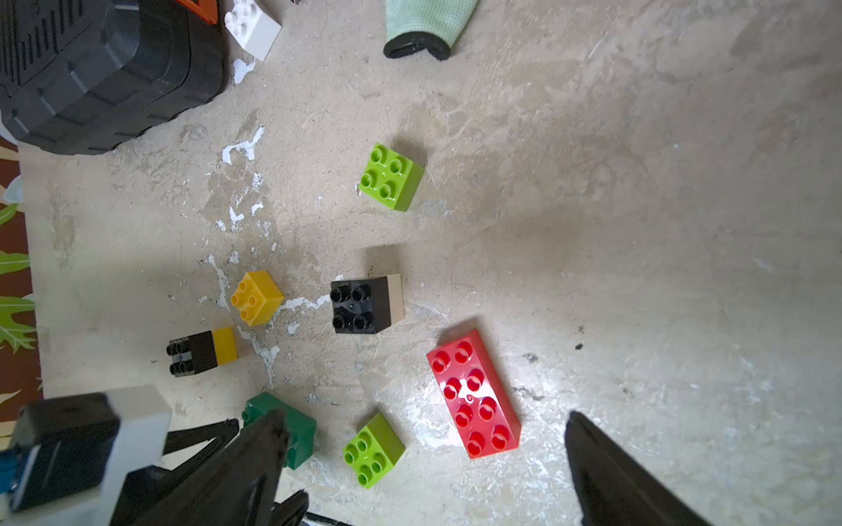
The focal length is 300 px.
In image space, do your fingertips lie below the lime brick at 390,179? yes
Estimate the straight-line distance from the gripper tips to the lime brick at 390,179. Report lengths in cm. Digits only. 14.2
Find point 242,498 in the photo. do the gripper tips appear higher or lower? higher
